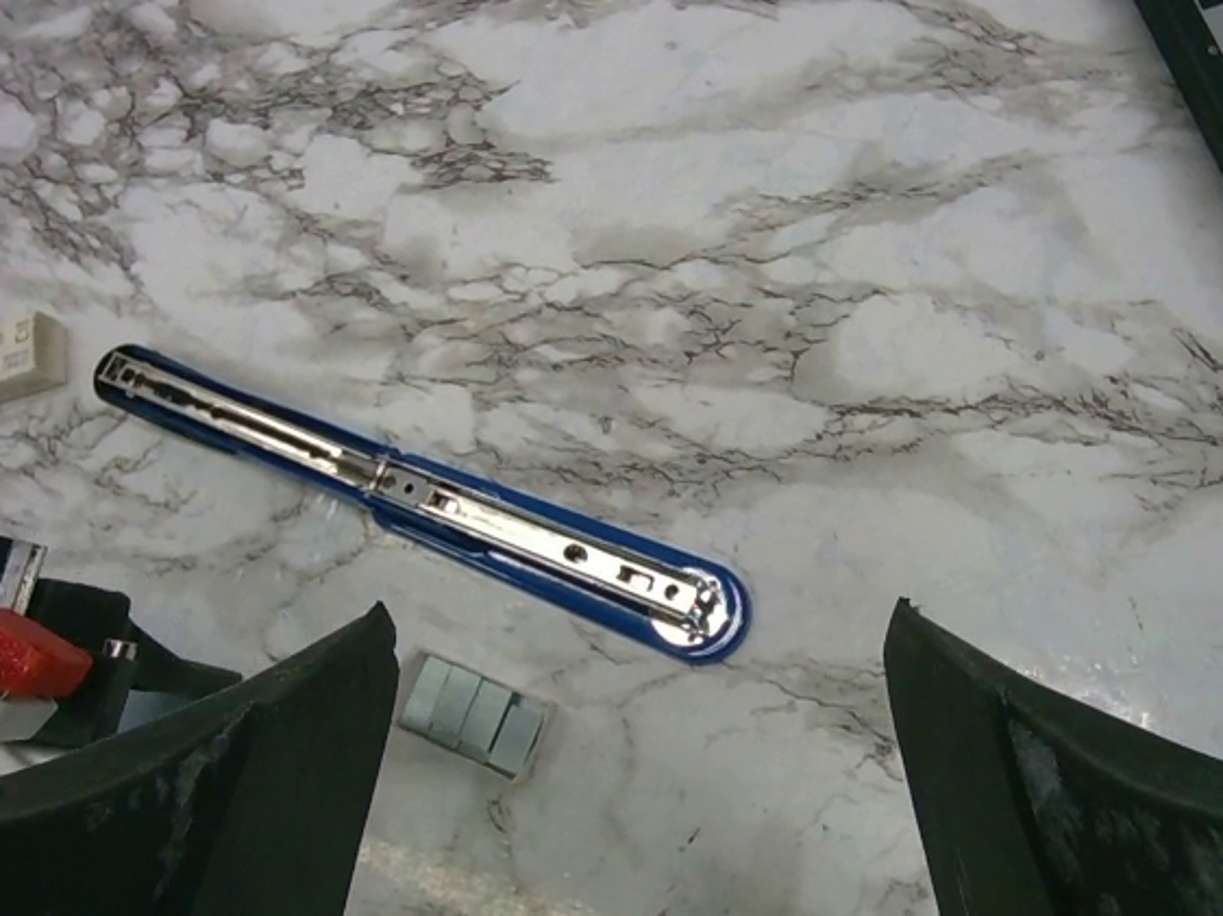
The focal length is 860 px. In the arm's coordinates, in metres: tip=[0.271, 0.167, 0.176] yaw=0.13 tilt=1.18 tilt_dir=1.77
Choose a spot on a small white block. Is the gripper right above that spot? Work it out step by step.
Small white block: pixel (22, 353)
Where the gripper would land: (739, 717)
Error right in the image ≈ -0.311 m
Error up in the image ≈ 0.165 m
Image right, in the arm's axes = (cos(yaw), sin(yaw)) = (cos(0.13), sin(0.13)) = (0.992, 0.130)
Image up, in the arm's axes = (-sin(yaw), cos(yaw)) = (-0.130, 0.992)
Move = error right × image right + error up × image up = -0.311 × (0.992, 0.130) + 0.165 × (-0.130, 0.992) = (-0.330, 0.123) m
Target = tip + move = (0.271, 0.167) + (-0.330, 0.123) = (-0.059, 0.290) m
Distance to move = √((-0.330)² + 0.123²) = 0.352 m
Lined up (within 0.02 m)? 0.352 ≥ 0.02, so no
